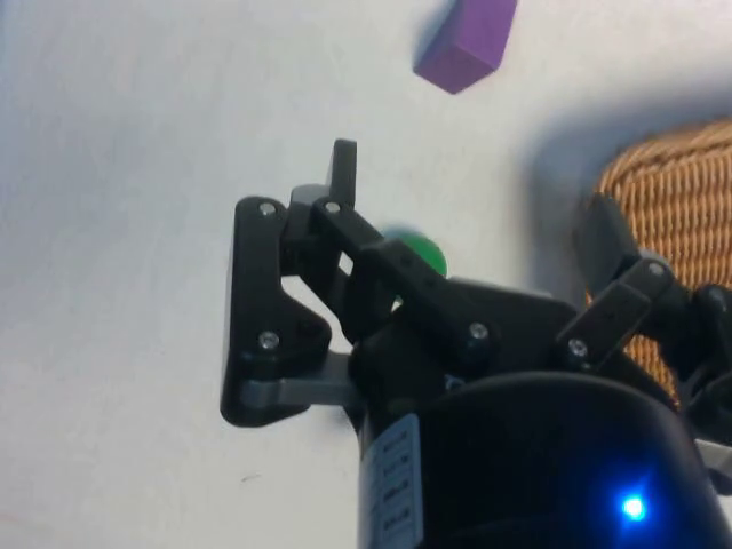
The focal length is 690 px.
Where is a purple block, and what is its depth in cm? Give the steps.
Position in the image: (469, 39)
Edges: (444, 23), (501, 59)
Size in pixels = √((501 - 444)² + (59 - 23)²) = 67 px
Actual size ≈ 3.4 cm
Depth = focal length × actual size / size in pixels = 690 × 3.4 / 67 = 35.0 cm
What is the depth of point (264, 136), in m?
0.38
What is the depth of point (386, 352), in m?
0.14
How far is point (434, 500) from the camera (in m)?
0.11
